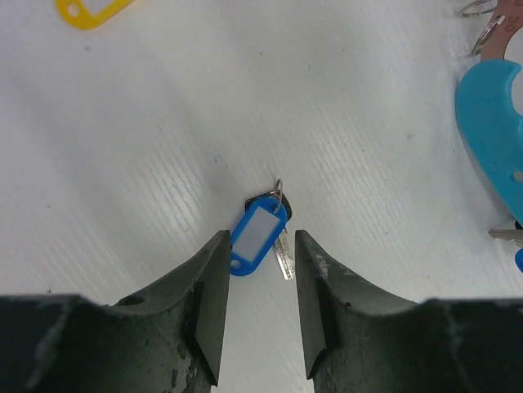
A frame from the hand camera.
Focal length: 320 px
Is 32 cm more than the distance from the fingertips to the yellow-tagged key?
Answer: Yes
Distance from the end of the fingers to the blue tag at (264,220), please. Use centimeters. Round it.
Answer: 2
